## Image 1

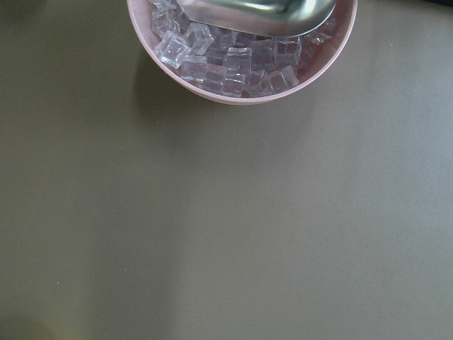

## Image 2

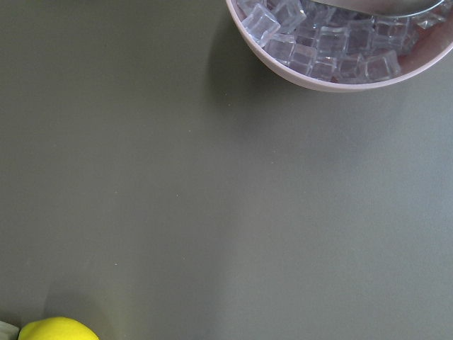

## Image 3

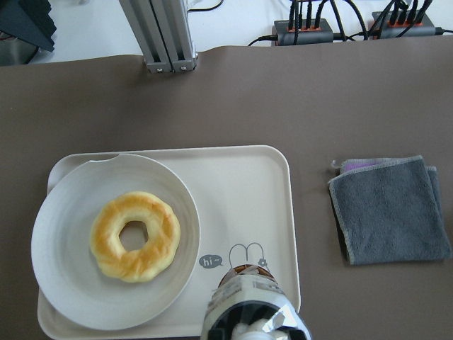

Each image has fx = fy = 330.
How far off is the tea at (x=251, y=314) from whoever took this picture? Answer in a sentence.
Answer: From the viewpoint of this photo, the tea at (x=251, y=314) is 176 millimeters away.
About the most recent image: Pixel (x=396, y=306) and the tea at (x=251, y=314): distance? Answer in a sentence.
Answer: distance from pixel (x=396, y=306) to the tea at (x=251, y=314) is roughly 291 millimeters
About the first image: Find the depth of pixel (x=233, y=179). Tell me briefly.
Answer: Along the camera's viewing axis, pixel (x=233, y=179) is 365 millimeters out.
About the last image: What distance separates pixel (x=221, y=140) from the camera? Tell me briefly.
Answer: Measured from the camera, pixel (x=221, y=140) is 435 millimeters away.
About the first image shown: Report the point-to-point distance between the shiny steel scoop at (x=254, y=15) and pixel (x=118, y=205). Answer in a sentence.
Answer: The vector from the shiny steel scoop at (x=254, y=15) to pixel (x=118, y=205) has a length of 237 millimeters.
